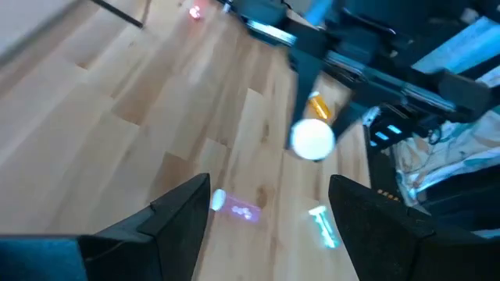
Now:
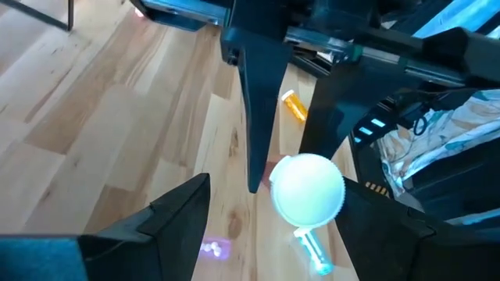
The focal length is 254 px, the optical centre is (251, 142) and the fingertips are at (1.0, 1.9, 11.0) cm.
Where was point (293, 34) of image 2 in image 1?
[331, 56]
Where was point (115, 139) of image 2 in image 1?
[174, 117]
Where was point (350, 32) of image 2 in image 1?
[364, 61]
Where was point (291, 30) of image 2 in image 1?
[331, 52]
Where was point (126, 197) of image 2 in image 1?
[181, 164]
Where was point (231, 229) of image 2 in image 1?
[259, 201]
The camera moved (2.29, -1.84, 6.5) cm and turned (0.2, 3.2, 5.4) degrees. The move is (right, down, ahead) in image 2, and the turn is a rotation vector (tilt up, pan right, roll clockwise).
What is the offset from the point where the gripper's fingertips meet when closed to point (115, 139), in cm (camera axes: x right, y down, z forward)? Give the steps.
Match in image 1: (174, 117)
Lens distortion: small
With the camera's turn undone = (174, 117) rotated by (-0.2, -3.2, -5.4) degrees = (156, 126)
Disparity in x = 156 - 115 = 41 px
Pixels from centre = 156 - 251 = -95 px
Depth = (focal length · move right - pixels from centre · move ahead) / disparity = (254 · 2.29 - (-95) · 6.5) / 41 = (581.66 - (-617.5)) / 41 = 1199.16 / 41 = 29.2 cm
Right of the camera ≈ -15.8 cm
Down from the camera ≈ -0.4 cm
From the fingertips = (right, down, depth) - fingertips = (-15.8, -0.4, 29.2) - (1.0, 1.9, 11.0) = (-16.8, -2.3, 18.2) cm
Would the fingertips close on that exact spot? no
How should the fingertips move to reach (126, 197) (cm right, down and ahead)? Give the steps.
Match in image 1: (181, 164)
Lens distortion: small
With the camera's turn undone = (181, 164) rotated by (-0.2, -3.2, -5.4) degrees = (168, 173)
Disparity in x = 168 - 126 = 42 px
Pixels from centre = 168 - 251 = -83 px
Depth = (focal length · move right - pixels from centre · move ahead) / disparity = (254 · 2.29 - (-83) · 6.5) / 42 = (581.66 - (-539.5)) / 42 = 1121.16 / 42 = 26.7 cm
Right of the camera ≈ -13.3 cm
Down from the camera ≈ 5.8 cm
From the fingertips = (right, down, depth) - fingertips = (-13.3, 5.8, 26.7) - (1.0, 1.9, 11.0) = (-14.3, 3.9, 15.7) cm
Would the fingertips close on that exact spot? no
